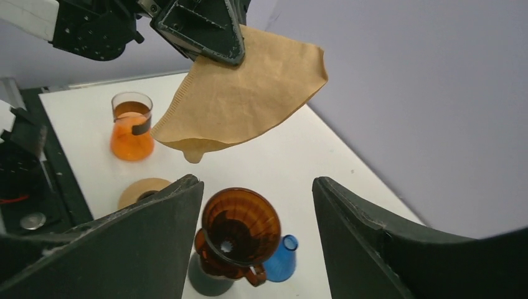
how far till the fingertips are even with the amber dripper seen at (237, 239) Approximately 69 millimetres.
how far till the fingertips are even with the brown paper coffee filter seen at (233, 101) Approximately 64 millimetres.
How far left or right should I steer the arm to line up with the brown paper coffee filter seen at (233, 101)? Left 17 millimetres.
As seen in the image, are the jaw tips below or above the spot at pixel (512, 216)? Above.
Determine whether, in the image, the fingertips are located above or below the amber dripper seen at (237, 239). Above.
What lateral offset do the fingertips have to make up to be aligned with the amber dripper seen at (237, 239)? Left 34 millimetres.
